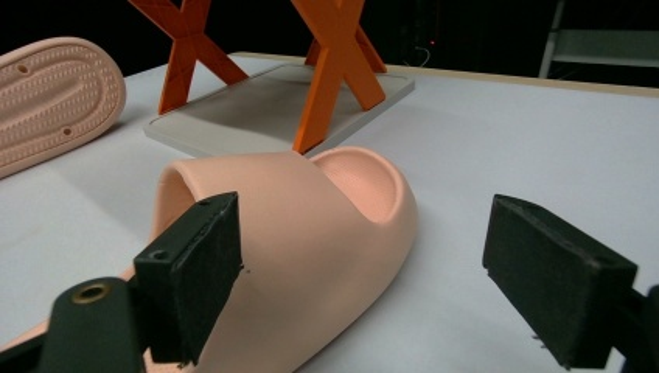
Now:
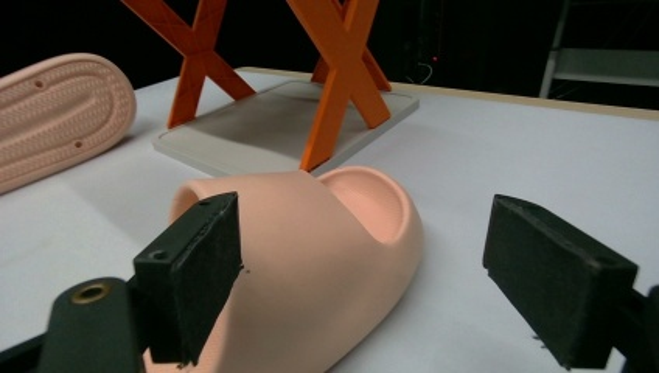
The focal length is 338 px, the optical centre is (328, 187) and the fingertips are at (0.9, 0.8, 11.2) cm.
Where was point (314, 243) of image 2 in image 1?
[305, 224]
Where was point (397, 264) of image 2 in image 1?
[390, 244]
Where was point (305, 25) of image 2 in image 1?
[294, 1]
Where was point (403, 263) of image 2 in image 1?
[396, 243]
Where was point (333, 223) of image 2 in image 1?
[325, 205]
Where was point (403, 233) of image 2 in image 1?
[396, 213]
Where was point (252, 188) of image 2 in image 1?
[244, 171]
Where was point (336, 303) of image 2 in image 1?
[328, 285]
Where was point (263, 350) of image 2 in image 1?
[255, 336]
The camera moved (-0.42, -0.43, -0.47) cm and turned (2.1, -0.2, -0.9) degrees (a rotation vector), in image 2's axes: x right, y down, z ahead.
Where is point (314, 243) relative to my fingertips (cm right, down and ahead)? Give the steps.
Match in image 1: (305, 224)
Lens distortion: small
Without the rotation = (305, 224) rotated by (-2.1, 0.2, 0.9) degrees = (305, 236)
Disparity in x = 305 − 314 = -9 px, too small to triangulate
Estimated depth ≈ 15.1 cm
Right of the camera = (x − centre x) × depth ÷ focal length = (314 − 328) × 15.1 ÷ 338 = -0.6 cm
Down from the camera = (y − centre y) × depth ÷ focal length = (243 − 187) × 15.1 ÷ 338 = 2.5 cm
Offset = (right, down, depth) − fingertips = (-0.6, 2.5, 15.1) − (0.9, 0.8, 11.2) = (-1.5, 1.7, 3.9) cm
Between the fingers? no
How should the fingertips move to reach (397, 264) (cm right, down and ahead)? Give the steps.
Match in image 1: (390, 244)
Lens distortion: small
Without the rotation = (390, 244) rotated by (-2.1, 0.2, 0.9) degrees = (391, 258)
Disparity in x = 391 − 397 = -6 px, too small to triangulate
Estimated depth ≈ 17.3 cm
Right of the camera = (x − centre x) × depth ÷ focal length = (397 − 328) × 17.3 ÷ 338 = 3.5 cm
Down from the camera = (y − centre y) × depth ÷ focal length = (264 − 187) × 17.3 ÷ 338 = 3.9 cm
Offset = (right, down, depth) − fingertips = (3.5, 3.9, 17.3) − (0.9, 0.8, 11.2) = (2.6, 3.1, 6.1) cm
Between the fingers? no
